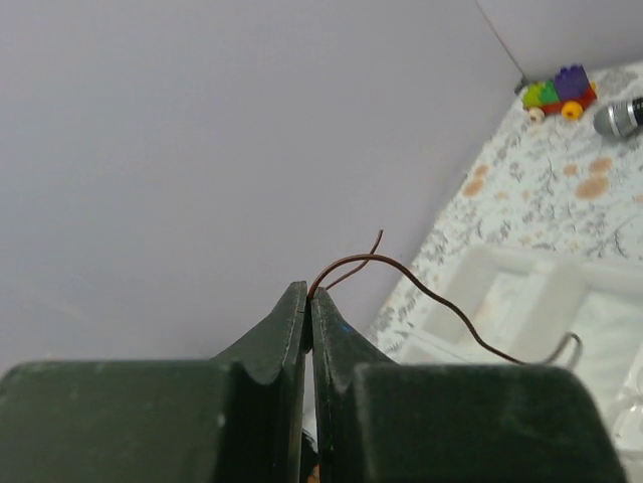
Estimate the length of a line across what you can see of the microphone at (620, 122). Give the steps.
Physical size ≈ 4.8 cm
Edges: (616, 103), (624, 137)
Apparent size = √((624 - 616)² + (137 - 103)²) = 35 px
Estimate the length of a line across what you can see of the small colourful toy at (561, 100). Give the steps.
Physical size ≈ 7.2 cm
Edges: (550, 79), (571, 118)
Apparent size = √((571 - 550)² + (118 - 79)²) = 44 px
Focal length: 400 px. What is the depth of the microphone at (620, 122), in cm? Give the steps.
Depth = focal length × physical size / apparent size = 400 × 4.8 / 35 = 54.9 cm
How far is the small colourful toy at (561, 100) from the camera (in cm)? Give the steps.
Depth = focal length × physical size / apparent size = 400 × 7.2 / 44 = 65.5 cm
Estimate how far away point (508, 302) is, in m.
0.524
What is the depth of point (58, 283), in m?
0.500
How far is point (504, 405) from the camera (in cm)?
3.2
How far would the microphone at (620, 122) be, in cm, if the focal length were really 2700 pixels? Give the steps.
Depth = focal length × physical size / apparent size = 2700 × 4.8 / 35 = 370.3 cm
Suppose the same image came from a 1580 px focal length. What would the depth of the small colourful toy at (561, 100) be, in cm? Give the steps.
Depth = focal length × physical size / apparent size = 1580 × 7.2 / 44 = 258.5 cm
